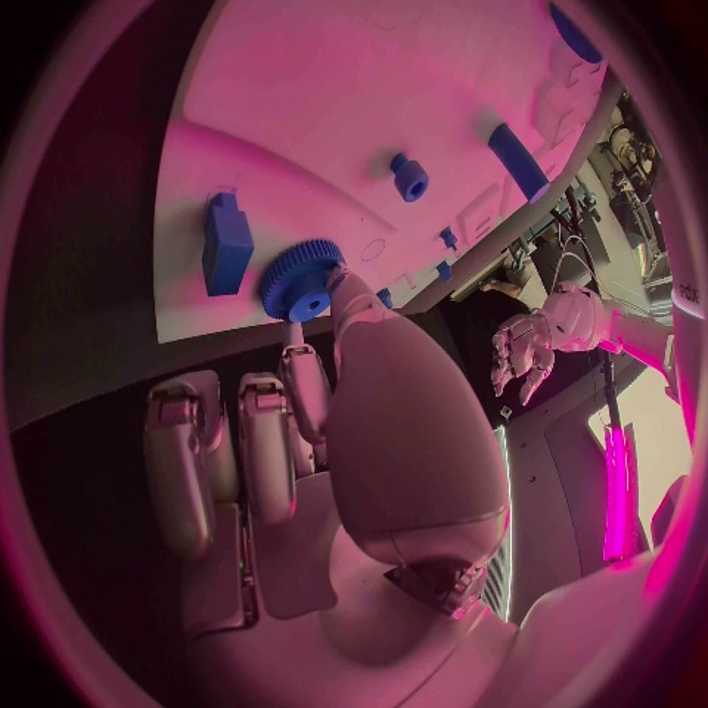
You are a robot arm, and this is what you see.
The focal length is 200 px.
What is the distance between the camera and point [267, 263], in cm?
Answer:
11.0 cm
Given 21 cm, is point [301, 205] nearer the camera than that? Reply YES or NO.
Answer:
YES
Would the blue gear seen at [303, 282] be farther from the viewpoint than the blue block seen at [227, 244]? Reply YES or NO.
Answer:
YES
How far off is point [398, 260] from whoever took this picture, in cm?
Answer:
19.9 cm
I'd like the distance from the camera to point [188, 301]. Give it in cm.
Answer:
9.3 cm
